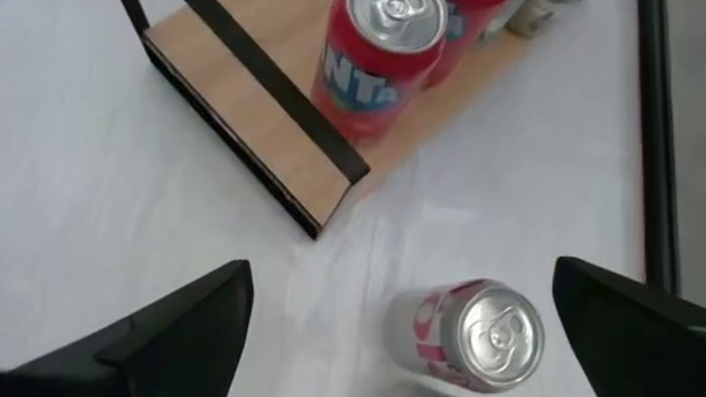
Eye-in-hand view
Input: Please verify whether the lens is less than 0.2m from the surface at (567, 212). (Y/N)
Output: N
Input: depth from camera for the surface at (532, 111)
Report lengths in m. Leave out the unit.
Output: 0.43
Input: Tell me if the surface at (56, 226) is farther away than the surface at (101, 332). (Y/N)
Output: Y
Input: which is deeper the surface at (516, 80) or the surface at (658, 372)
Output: surface at (516, 80)
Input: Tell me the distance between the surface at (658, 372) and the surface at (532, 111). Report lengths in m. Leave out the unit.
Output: 0.40
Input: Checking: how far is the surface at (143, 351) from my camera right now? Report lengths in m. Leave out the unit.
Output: 0.06
